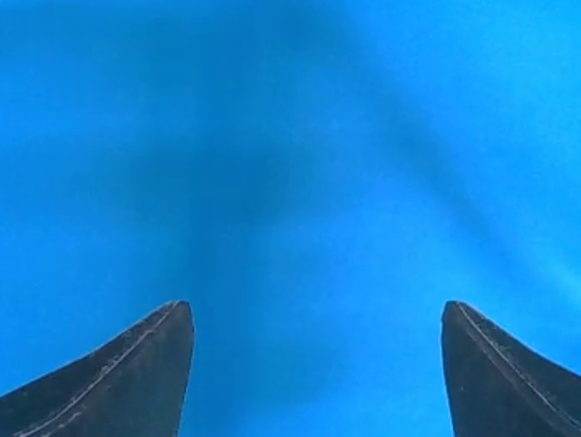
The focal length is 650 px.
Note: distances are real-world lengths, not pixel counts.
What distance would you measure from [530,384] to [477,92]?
0.139 metres

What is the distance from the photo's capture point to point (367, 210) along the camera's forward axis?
22.1 cm

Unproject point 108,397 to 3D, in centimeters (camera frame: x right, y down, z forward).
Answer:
(-2.6, 2.6, 9.4)

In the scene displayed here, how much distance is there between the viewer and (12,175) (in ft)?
0.693

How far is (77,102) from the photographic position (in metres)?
0.206

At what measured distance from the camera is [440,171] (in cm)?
22.0

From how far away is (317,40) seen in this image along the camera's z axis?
20.3cm

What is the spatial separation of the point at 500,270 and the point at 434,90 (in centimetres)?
7.0

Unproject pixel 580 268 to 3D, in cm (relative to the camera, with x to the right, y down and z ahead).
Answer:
(10.6, 1.8, 23.4)

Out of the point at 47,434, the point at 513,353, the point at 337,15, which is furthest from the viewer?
the point at 337,15

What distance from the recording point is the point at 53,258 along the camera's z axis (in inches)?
8.66

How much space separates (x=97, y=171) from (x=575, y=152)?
0.528ft

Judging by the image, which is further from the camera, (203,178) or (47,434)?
(203,178)

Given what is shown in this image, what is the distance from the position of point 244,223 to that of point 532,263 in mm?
104

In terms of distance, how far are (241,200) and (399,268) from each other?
60mm

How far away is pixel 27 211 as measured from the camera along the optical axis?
215mm

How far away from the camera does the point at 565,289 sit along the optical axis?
0.773 ft

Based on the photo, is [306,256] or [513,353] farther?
[306,256]

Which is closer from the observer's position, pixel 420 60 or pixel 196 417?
pixel 420 60

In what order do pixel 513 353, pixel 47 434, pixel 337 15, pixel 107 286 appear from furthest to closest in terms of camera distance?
pixel 107 286
pixel 337 15
pixel 513 353
pixel 47 434

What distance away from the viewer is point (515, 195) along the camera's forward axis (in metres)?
0.224

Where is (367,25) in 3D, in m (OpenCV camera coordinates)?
(0.024, -0.060, 0.204)

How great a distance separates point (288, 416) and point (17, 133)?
136 millimetres
